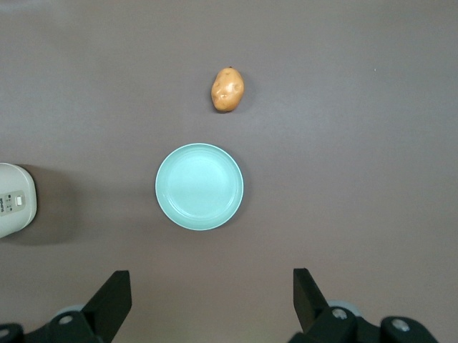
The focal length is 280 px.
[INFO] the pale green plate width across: 19.8 cm
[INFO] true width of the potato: 6.7 cm
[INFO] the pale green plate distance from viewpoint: 63.6 cm
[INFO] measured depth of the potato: 57.5 cm
